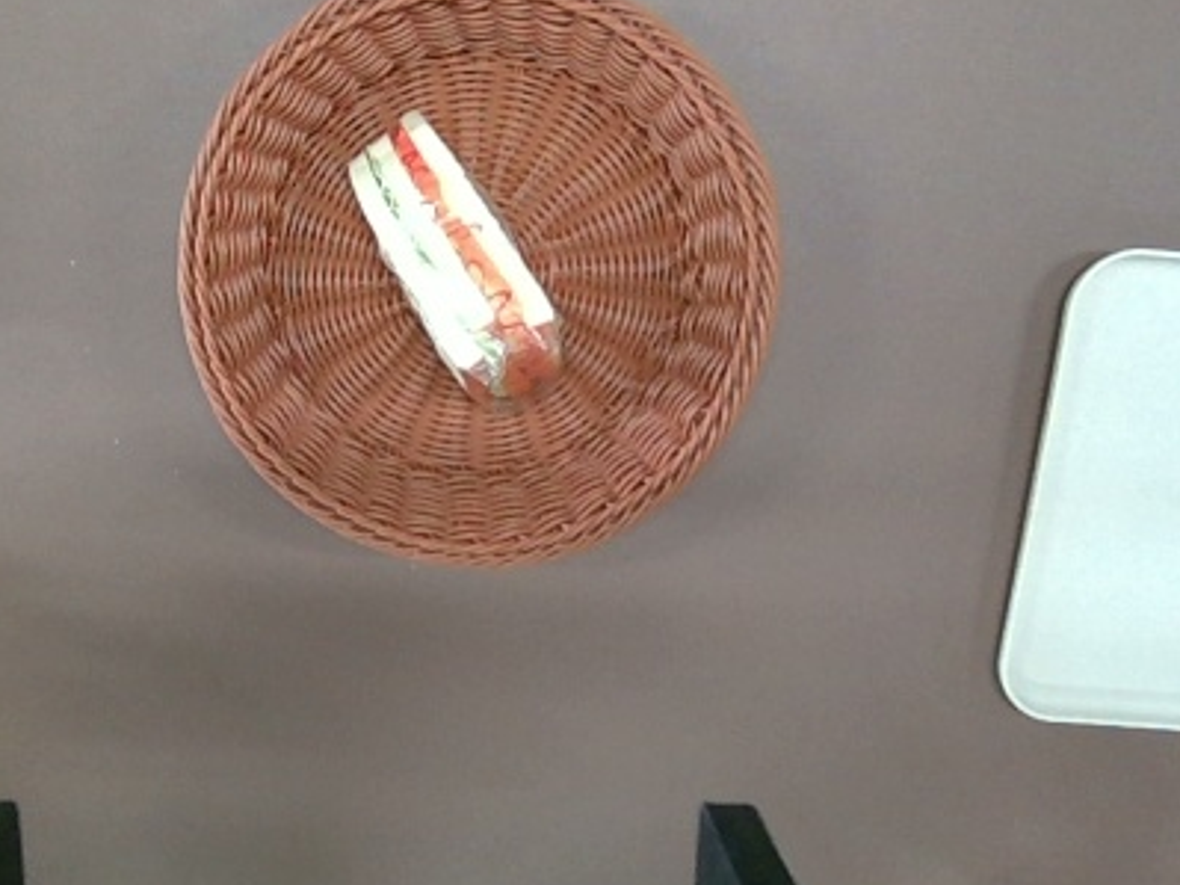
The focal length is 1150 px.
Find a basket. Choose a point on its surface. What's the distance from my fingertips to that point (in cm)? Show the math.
Where the fingertips would meet: pixel (369, 821), depth: about 16.3 cm
Basket: pixel (587, 119), depth: about 58.2 cm
Forward = object depth - fingertip depth = 58.2 - 16.3 = 41.9 cm
Right of the fingertips: about 7.9 cm
Down from the fingertips: about -22.2 cm
Straight-line distance = sqrt(forward^2 + right^2 + down^2) = sqrt(41.9^2 + 7.9^2 + (-22.2)^2) = 48.1 cm
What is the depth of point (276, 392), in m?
0.599
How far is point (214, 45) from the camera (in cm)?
59.4
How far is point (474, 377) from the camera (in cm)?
57.3
